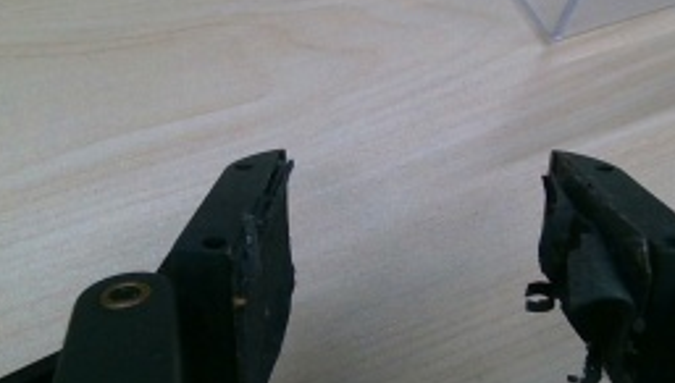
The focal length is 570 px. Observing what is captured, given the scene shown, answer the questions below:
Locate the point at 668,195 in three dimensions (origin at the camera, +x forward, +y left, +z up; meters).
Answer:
(0.148, -0.089, -0.001)

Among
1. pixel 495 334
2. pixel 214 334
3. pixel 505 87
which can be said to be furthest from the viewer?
pixel 505 87

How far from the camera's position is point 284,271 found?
9.7 centimetres

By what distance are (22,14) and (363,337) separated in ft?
0.448

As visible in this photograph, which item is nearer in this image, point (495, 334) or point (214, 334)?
point (214, 334)

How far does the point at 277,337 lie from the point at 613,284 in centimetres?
5.0

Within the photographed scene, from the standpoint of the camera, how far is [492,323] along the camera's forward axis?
13.2 centimetres

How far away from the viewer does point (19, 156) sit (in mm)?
150

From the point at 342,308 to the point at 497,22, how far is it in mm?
101

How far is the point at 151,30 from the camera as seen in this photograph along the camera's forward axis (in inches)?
6.65

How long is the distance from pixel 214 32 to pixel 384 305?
9.4 cm

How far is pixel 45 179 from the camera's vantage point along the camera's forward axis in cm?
14.7

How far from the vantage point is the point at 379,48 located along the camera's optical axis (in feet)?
0.550

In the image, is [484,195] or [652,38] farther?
[652,38]

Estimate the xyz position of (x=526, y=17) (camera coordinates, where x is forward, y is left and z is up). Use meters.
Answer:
(0.174, -0.060, 0.055)

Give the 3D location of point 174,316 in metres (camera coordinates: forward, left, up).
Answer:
(0.066, 0.018, -0.014)

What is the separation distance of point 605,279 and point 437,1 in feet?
0.409

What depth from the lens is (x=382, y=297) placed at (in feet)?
0.443

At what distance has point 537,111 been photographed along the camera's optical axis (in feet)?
0.521

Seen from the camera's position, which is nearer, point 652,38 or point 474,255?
point 474,255

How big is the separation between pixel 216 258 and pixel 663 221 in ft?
0.192

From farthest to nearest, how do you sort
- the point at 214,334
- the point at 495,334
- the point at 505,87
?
the point at 505,87, the point at 495,334, the point at 214,334

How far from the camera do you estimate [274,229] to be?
89 millimetres
